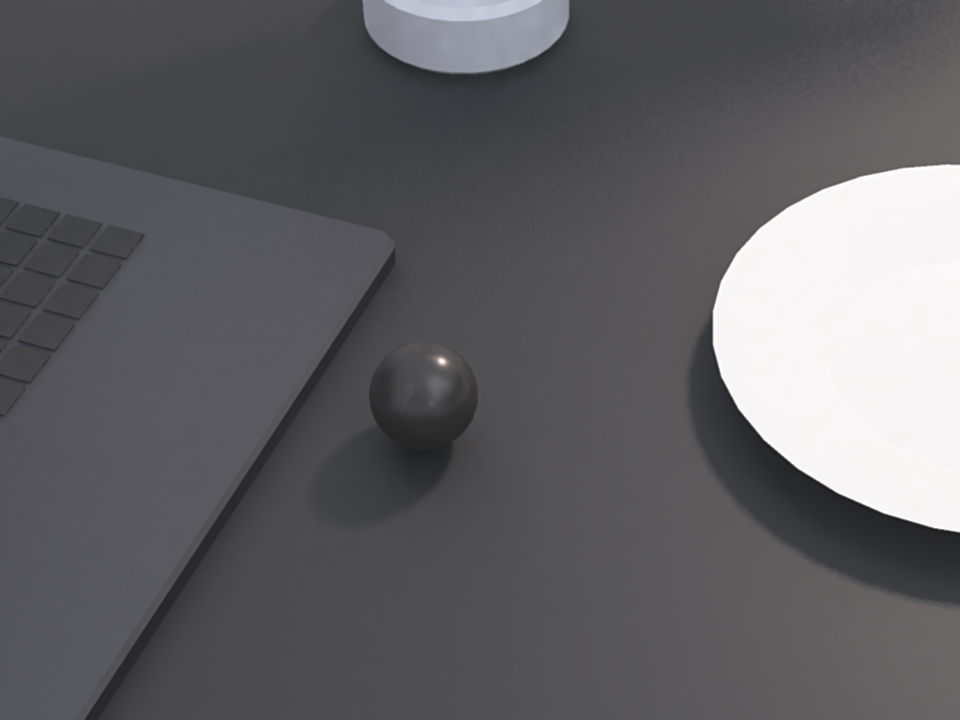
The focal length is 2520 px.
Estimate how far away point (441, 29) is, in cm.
107.6
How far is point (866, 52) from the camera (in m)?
1.102
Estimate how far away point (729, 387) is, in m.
0.922
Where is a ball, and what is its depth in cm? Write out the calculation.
Position in the image: (423, 395)
Opposite edges: (423, 340), (423, 449)
Size in pixels = 449 - 340 = 109 px
True size: about 3.9 cm
Distance = focal length * true size / size in pixels = 2520 * 3.9 / 109 = 90.2 cm
